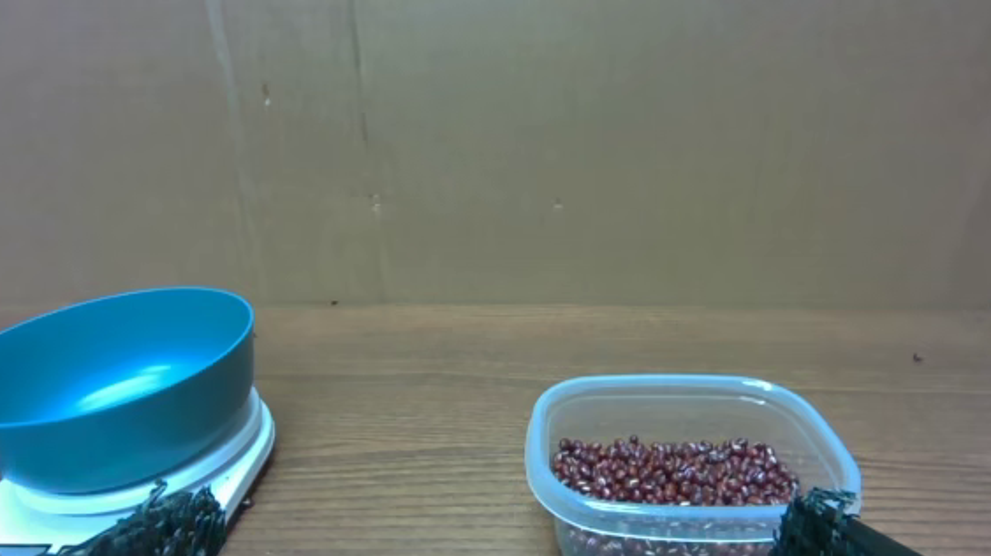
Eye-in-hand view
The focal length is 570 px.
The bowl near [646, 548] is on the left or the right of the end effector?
right
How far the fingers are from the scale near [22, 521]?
approximately 0.365 m
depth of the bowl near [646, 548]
approximately 0.264 m
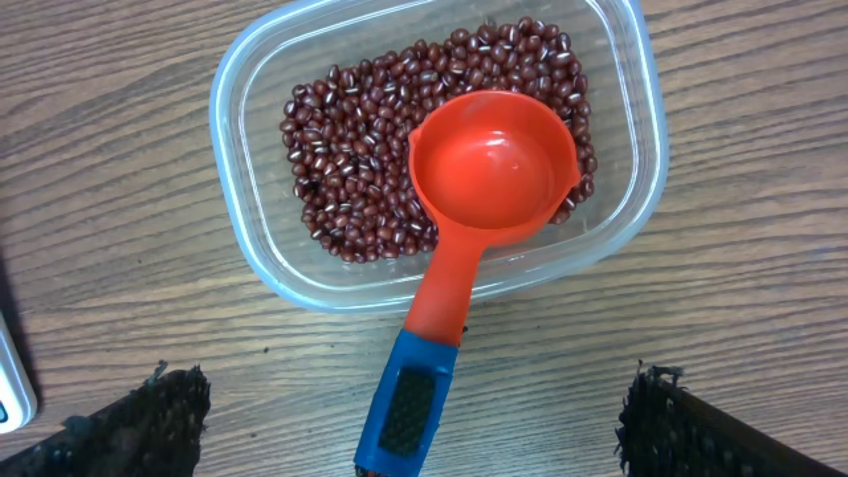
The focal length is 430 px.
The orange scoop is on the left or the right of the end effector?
right
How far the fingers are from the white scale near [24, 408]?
approximately 0.276 m
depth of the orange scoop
approximately 0.186 m
